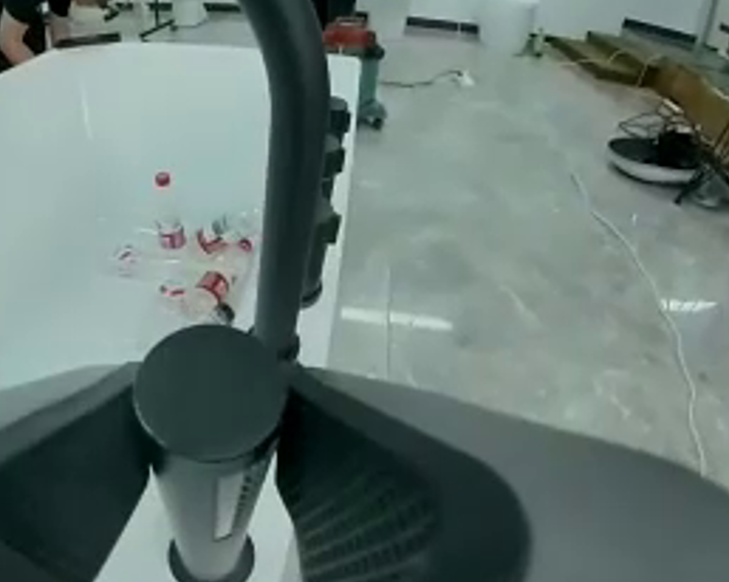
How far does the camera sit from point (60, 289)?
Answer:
Approximately 81.3 centimeters
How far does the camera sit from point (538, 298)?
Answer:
Approximately 131.3 centimeters
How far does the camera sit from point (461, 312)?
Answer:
Approximately 123.2 centimeters
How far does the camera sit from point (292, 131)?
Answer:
Approximately 14.8 centimeters
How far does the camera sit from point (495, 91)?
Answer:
Approximately 254.3 centimeters
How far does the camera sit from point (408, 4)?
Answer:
Approximately 297.9 centimeters
